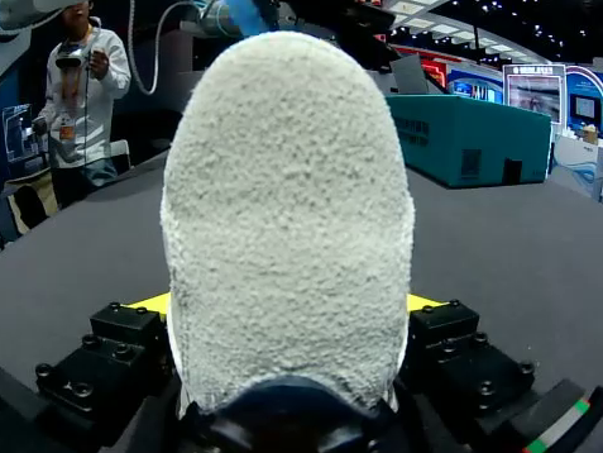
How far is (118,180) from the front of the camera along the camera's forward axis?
0.450m

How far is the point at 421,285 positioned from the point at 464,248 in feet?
0.251

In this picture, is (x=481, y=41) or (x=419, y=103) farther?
(x=481, y=41)

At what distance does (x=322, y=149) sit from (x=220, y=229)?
2.8cm

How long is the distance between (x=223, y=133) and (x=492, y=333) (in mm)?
173

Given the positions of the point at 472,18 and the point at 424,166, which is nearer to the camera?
the point at 424,166

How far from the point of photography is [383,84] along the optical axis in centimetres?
234.3

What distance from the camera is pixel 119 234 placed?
0.243 metres

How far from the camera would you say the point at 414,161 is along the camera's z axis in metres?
0.470

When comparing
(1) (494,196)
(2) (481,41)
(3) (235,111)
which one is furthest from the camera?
(2) (481,41)

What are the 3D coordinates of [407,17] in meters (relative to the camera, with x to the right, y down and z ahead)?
(2.412, -4.380, 4.127)

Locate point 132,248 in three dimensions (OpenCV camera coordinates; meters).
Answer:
(-0.161, 0.026, 0.220)

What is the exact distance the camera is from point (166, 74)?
80.94 inches

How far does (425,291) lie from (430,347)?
110 mm

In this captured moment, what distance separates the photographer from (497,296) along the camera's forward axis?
15.0 cm

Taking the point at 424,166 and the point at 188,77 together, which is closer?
the point at 424,166

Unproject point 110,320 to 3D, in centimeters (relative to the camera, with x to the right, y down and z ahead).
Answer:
(-5.8, 3.2, 6.5)

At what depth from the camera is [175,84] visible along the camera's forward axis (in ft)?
6.930

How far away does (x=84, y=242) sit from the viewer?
0.222 meters

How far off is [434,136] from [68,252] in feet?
1.738

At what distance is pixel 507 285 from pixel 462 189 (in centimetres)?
24.5

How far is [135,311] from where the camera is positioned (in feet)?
0.249

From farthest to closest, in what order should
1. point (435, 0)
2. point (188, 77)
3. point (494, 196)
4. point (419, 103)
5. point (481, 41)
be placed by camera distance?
point (481, 41) > point (435, 0) > point (188, 77) > point (419, 103) > point (494, 196)
